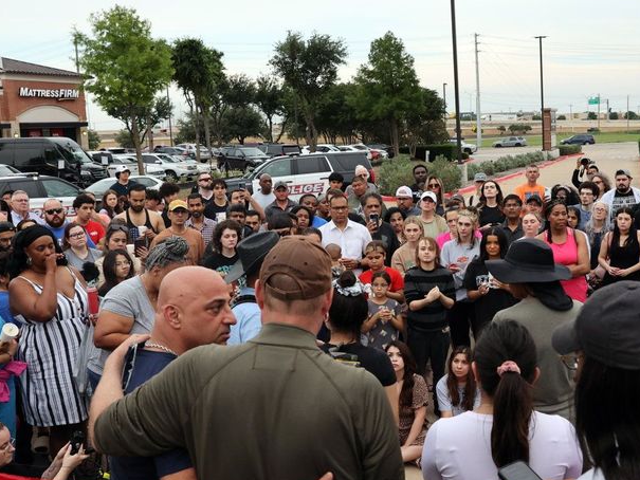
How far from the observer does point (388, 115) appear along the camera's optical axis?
47352mm

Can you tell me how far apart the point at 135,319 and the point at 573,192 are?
293 inches

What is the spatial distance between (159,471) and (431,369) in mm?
4703

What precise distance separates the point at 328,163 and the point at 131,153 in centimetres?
2740

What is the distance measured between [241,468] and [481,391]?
1.35 m

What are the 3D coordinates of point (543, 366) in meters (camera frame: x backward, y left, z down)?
(-3.68, -1.21, 0.69)

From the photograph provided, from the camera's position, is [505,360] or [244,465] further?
[505,360]

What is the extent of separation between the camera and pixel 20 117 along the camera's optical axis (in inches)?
1899

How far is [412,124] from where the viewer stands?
5550 cm

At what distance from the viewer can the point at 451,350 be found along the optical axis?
7112 mm

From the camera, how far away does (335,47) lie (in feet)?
157

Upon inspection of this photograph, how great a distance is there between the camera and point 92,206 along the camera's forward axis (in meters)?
9.34

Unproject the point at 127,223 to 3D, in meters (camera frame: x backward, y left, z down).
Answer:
(-9.22, 2.46, -0.22)

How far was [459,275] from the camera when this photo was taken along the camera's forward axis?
698 centimetres

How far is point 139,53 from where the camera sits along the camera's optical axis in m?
33.1

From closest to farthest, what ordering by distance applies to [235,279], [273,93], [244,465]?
[244,465] < [235,279] < [273,93]

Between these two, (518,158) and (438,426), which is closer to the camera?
(438,426)

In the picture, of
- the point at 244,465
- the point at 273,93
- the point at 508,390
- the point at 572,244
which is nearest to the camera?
the point at 244,465

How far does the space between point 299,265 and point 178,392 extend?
0.48 meters

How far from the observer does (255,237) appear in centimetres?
452

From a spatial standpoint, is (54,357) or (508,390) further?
(54,357)

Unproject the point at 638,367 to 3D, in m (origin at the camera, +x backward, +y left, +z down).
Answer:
(-1.50, -0.71, 0.29)

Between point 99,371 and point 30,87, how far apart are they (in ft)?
160
